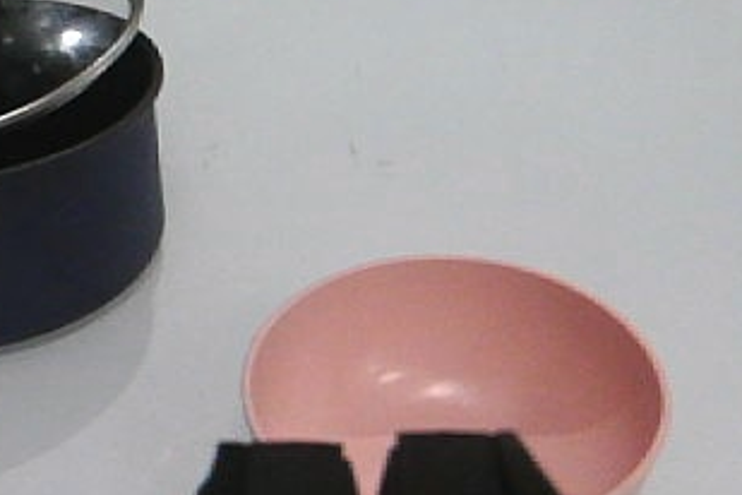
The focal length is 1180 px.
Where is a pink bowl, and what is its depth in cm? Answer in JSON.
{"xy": [404, 344], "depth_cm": 43.8}
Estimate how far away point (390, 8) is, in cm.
77.3
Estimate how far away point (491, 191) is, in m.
0.58
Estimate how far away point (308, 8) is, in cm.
77.3
